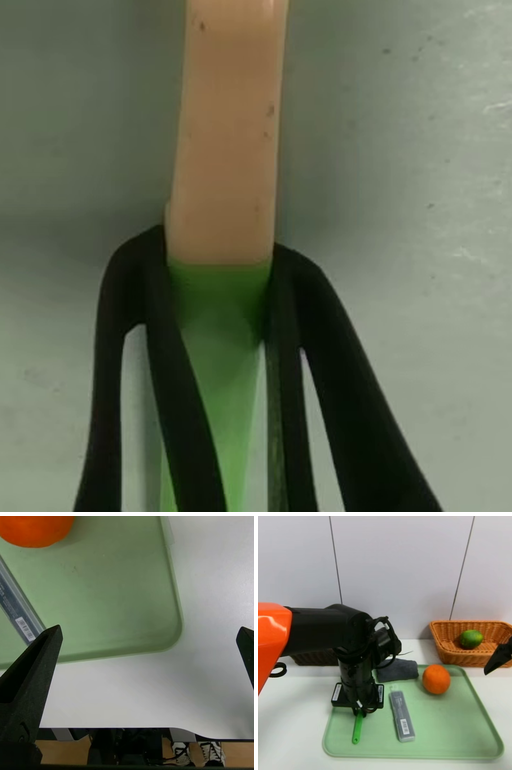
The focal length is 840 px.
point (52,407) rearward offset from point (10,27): 0.035 m.
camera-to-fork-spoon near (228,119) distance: 0.108 m.
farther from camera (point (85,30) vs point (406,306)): Point (406,306).
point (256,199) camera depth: 0.119 m.
